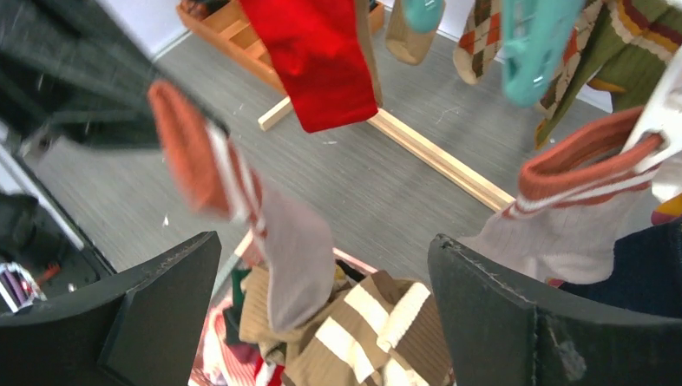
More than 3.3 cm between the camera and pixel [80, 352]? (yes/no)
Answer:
Yes
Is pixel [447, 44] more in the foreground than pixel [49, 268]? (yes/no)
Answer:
No
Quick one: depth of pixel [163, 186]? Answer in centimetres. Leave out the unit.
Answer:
61.5
